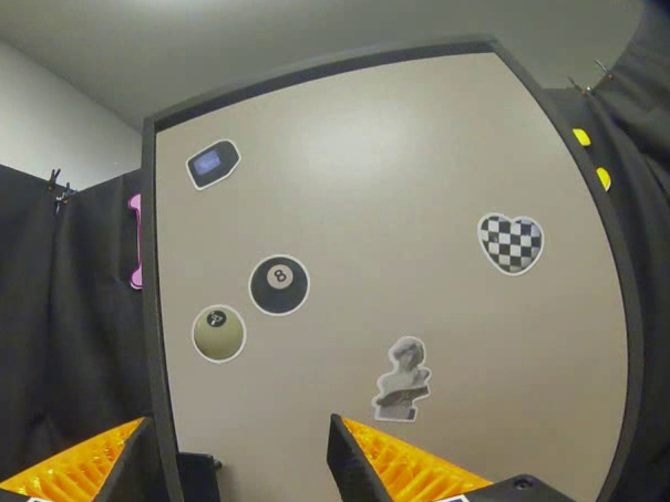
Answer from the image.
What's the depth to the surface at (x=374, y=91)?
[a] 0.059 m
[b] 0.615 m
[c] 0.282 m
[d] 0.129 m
c
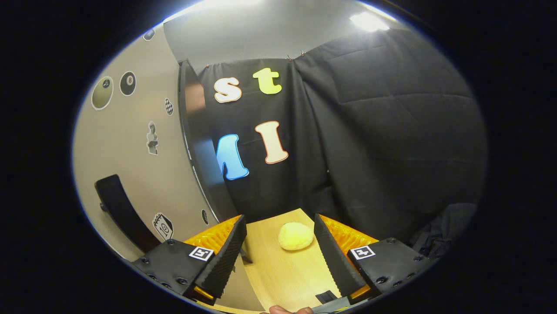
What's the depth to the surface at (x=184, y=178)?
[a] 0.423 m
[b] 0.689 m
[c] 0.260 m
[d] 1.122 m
c
